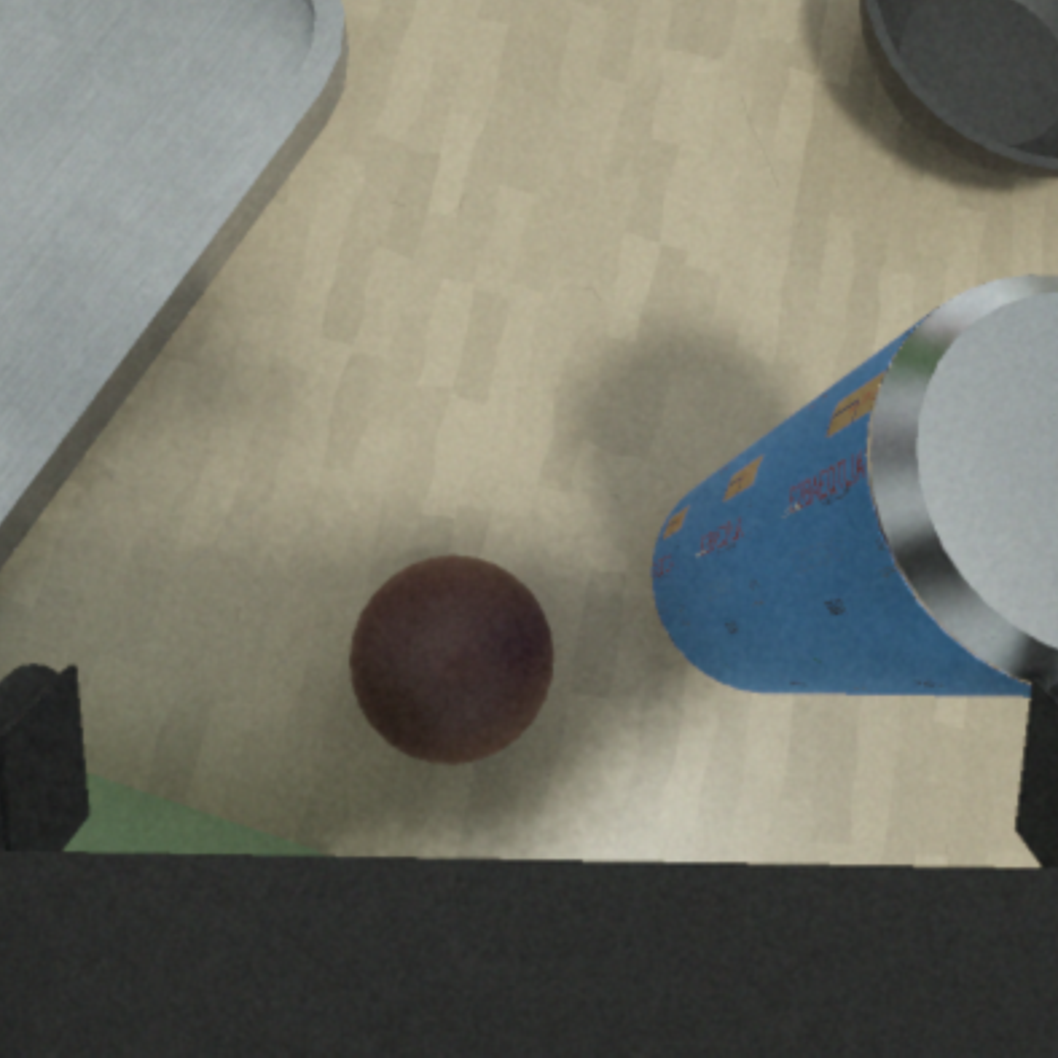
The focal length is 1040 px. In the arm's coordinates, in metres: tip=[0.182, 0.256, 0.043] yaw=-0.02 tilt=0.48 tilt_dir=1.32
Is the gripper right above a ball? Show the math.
Ball: at (452, 659)
Where the gripper would land: (497, 722)
Error right in the image ≈ -0.009 m
Error up in the image ≈ 0.012 m
Image right, in the arm's axes = (cos(yaw), sin(yaw)) = (cos(-0.02), sin(-0.02)) = (1.000, -0.020)
Image up, in the arm's axes = (-sin(yaw), cos(yaw)) = (0.020, 1.000)
Move = error right · image right + error up · image up = -0.009 · (1.000, -0.020) + 0.012 · (0.020, 1.000) = (-0.009, 0.012) m
Goal = tip + move = (0.182, 0.256) + (-0.009, 0.012) = (0.173, 0.268) m
Length of the move = √((-0.009)² + 0.012²) = 0.015 m
Lined up (within 0.02 m)? 0.015 < 0.02, so yes
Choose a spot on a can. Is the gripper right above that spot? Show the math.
Can: at (984, 511)
Where the gripper would land: (497, 722)
Error right in the image ≈ 0.049 m
Error up in the image ≈ 0.027 m
Image right, in the arm's axes = (cos(yaw), sin(yaw)) = (cos(-0.02), sin(-0.02)) = (1.000, -0.020)
Image up, in the arm's axes = (-sin(yaw), cos(yaw)) = (0.020, 1.000)
Move = error right · image right + error up · image up = 0.049 · (1.000, -0.020) + 0.027 · (0.020, 1.000) = (0.050, 0.026) m
Goal = tip + move = (0.182, 0.256) + (0.050, 0.026) = (0.232, 0.282) m
Length of the move = √(0.050² + 0.026²) = 0.056 m
Lined up (within 0.02 m)? 0.056 ≥ 0.02, so no
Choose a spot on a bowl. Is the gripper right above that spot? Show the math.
Bowl: at (1037, 12)
Where the gripper would land: (497, 722)
Error right in the image ≈ 0.152 m
Error up in the image ≈ 0.198 m
Image right, in the arm's axes = (cos(yaw), sin(yaw)) = (cos(-0.02), sin(-0.02)) = (1.000, -0.020)
Image up, in the arm's axes = (-sin(yaw), cos(yaw)) = (0.020, 1.000)
Move = error right · image right + error up · image up = 0.152 · (1.000, -0.020) + 0.198 · (0.020, 1.000) = (0.156, 0.195) m
Goal = tip + move = (0.182, 0.256) + (0.156, 0.195) = (0.338, 0.451) m
Length of the move = √(0.156² + 0.195²) = 0.250 m
Lined up (within 0.02 m)? 0.250 ≥ 0.02, so no
